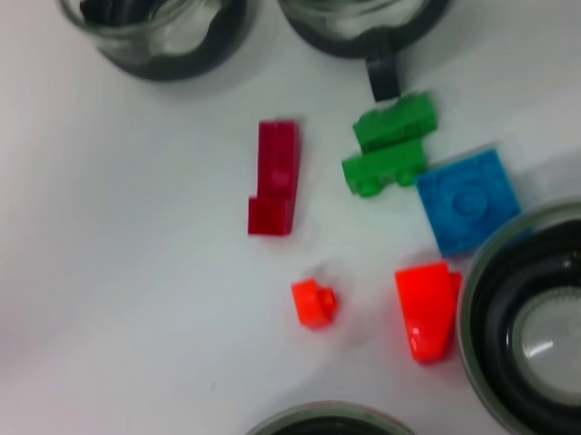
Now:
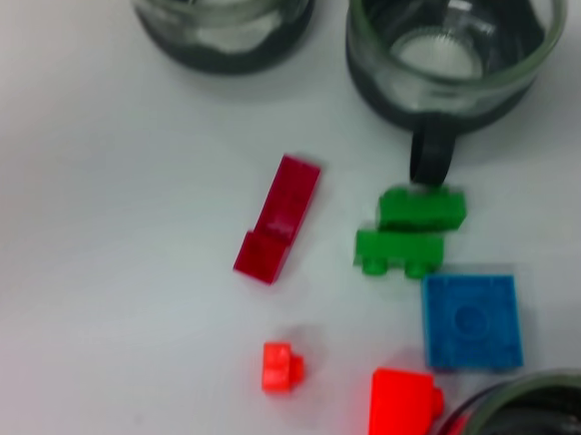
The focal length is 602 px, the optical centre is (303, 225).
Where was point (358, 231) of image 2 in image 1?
[343, 161]
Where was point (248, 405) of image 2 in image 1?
[298, 344]
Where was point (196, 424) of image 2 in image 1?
[259, 374]
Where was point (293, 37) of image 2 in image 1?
[234, 19]
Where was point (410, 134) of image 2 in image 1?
[363, 60]
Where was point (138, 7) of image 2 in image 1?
[99, 47]
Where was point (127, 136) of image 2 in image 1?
[129, 158]
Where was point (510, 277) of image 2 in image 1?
[493, 151]
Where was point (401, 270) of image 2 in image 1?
[395, 183]
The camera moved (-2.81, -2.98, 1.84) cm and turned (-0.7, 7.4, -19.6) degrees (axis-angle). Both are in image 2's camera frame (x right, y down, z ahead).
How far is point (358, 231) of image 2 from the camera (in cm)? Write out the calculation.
Same point in image 1: (343, 161)
Lens distortion: small
Corrected for the turn = (343, 161) rotated by (0.7, -7.4, 19.6) degrees = (287, 158)
Disparity in y = 158 - 231 = -73 px
Pixels from centre = 158 - 225 = -67 px
Depth = (focal length * move down - pixels from centre * move ahead) / disparity = (602 * (-2.98) - (-67) * 1.84) / (-73) = (-1793.96 - (-123.28)) / (-73) = -1670.68 / (-73) = 22.9 cm
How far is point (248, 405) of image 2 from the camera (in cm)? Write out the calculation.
Same point in image 1: (298, 344)
Lens distortion: small
Corrected for the turn = (298, 344) rotated by (0.7, -7.4, 19.6) degrees = (182, 316)
Disparity in y = 316 - 405 = -89 px
Pixels from centre = 316 - 225 = 91 px
Depth = (focal length * move down - pixels from centre * move ahead) / disparity = (602 * (-2.98) - 91 * 1.84) / (-89) = (-1793.96 - 167.44) / (-89) = -1961.4 / (-89) = 22.0 cm
